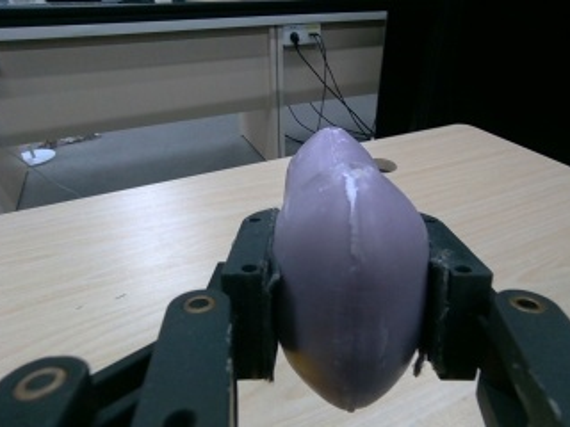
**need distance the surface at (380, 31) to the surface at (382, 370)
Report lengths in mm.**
Looks like 2271mm.

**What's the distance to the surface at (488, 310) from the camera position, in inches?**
Approximately 2.9in.

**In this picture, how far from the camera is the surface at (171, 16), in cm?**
The depth is 116.7cm.

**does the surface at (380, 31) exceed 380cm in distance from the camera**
nope

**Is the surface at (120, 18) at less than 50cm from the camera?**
nope

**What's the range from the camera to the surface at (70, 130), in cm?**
I'd estimate 167.9cm.

